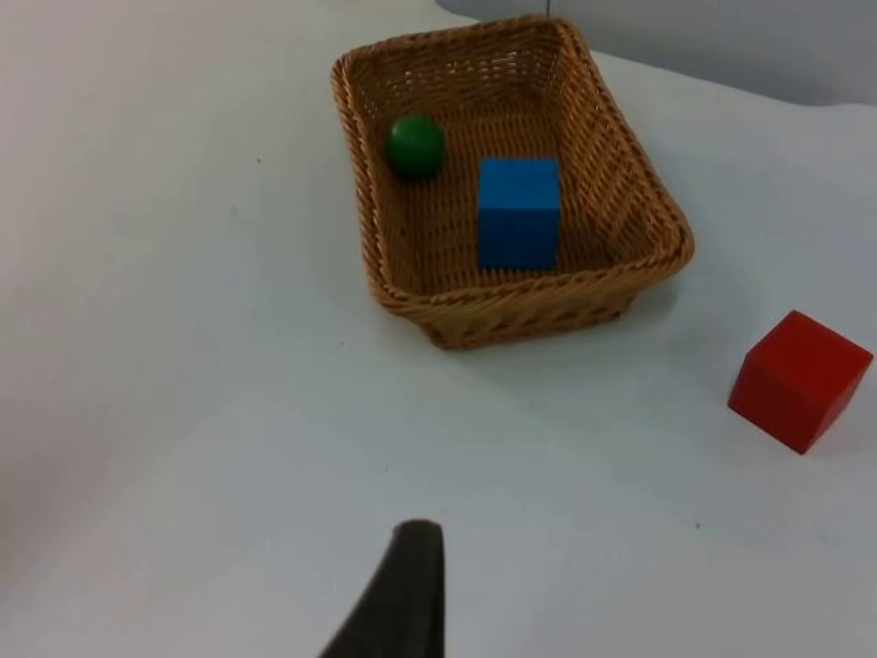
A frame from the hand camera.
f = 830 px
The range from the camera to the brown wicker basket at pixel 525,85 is 675 mm.
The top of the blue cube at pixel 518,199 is 69 mm above the work surface.
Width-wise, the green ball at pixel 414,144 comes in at 42 mm.
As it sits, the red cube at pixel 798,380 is 50 mm tall.
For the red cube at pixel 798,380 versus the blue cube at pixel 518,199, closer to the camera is the red cube.
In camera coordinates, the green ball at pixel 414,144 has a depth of 586 mm.
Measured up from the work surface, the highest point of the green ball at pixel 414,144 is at 55 mm.
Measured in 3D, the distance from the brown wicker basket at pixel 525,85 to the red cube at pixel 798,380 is 347 mm.
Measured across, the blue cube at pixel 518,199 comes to 49 mm.
